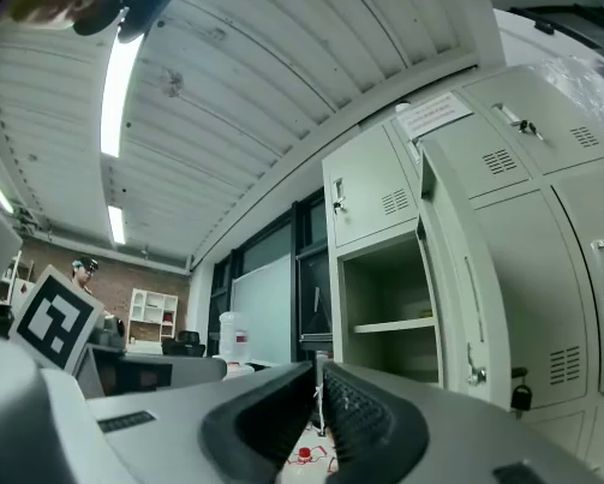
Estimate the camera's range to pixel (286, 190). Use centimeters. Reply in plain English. The z-distance from the camera to pixel (286, 190) is 204.1 centimeters.
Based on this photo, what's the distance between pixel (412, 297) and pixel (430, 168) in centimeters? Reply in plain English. In the real scene, pixel (412, 297) and pixel (430, 168) are separated by 65.6 centimeters, point to point.
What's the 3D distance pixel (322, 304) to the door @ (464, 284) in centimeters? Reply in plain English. A straight line from pixel (322, 304) to the door @ (464, 284) would be 160.0 centimeters long.
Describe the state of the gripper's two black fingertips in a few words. Nearly closed together
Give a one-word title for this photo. Lockers
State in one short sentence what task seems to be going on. A gripper seems to be working near a metal storage cabinet, perhaps to open or close it or to handle something inside.
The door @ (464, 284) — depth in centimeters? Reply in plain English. The camera is separated from the door @ (464, 284) by 17.2 centimeters.
